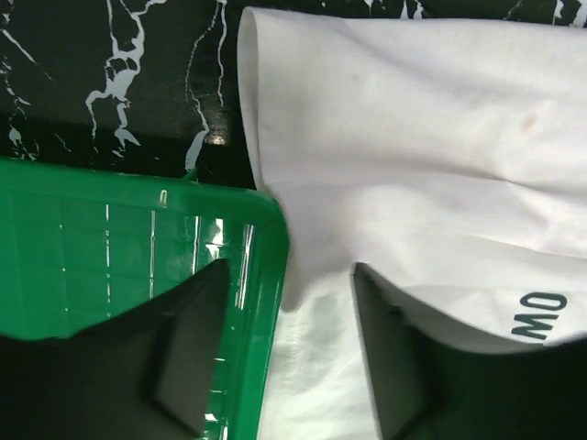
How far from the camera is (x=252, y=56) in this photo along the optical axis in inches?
6.90

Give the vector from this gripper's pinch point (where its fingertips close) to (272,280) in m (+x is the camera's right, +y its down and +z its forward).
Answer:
(-0.007, 0.005, 0.002)

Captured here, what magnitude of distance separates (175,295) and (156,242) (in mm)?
115

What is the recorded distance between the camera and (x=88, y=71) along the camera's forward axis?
17.6cm

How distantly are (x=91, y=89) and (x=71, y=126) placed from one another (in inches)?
0.89

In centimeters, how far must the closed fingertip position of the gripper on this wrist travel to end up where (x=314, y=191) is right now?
6.2

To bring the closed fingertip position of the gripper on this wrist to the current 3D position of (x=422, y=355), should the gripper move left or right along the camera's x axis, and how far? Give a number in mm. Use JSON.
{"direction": "right", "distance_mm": 31}

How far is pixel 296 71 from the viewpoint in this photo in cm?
18.0

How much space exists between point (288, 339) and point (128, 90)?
0.559 feet

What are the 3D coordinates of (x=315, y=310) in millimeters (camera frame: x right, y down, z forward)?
(13, 54, 223)

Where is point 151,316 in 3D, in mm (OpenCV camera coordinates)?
(-34, 22, 86)

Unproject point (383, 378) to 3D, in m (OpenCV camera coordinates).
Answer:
(0.028, 0.049, 0.113)

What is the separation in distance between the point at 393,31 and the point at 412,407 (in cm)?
16.8

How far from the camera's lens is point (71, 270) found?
21.0cm

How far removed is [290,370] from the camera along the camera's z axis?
0.240m

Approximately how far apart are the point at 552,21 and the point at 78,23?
234 millimetres

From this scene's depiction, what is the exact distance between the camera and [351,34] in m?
0.176

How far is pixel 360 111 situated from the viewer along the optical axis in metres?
0.189

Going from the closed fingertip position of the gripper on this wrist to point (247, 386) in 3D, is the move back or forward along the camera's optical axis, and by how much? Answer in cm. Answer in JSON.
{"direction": "forward", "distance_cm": 2.0}

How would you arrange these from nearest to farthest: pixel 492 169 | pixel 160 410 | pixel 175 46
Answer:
pixel 160 410
pixel 175 46
pixel 492 169

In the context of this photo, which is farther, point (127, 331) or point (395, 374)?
point (395, 374)

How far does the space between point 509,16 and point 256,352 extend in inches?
8.09

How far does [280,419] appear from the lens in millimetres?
256

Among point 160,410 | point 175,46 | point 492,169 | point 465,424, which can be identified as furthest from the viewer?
point 492,169

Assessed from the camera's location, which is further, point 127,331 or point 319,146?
point 319,146

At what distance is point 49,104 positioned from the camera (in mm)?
181

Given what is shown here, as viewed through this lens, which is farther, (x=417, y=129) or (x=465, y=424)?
(x=417, y=129)
